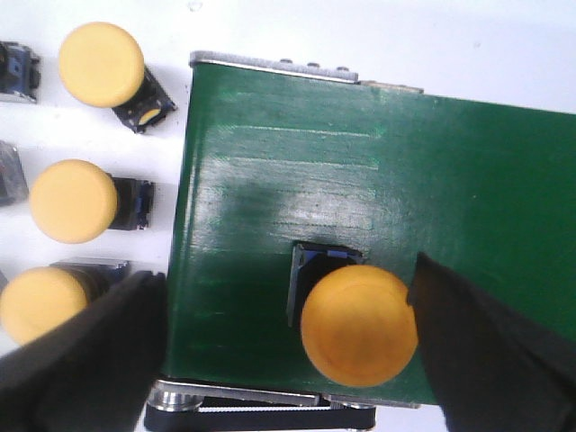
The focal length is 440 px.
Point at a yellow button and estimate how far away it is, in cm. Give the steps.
Location: (358, 324)
Edge pixels: (349, 265), (366, 386)
Span in the image = √((366 − 349)² + (386 − 265)²) = 122 px
True span ≈ 3.8 cm
Depth = focal length × true span ÷ span in the image = 440 × 3.8 ÷ 122 = 13.7 cm
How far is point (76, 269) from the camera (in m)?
0.24
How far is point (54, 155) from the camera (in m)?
0.28
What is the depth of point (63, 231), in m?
0.20
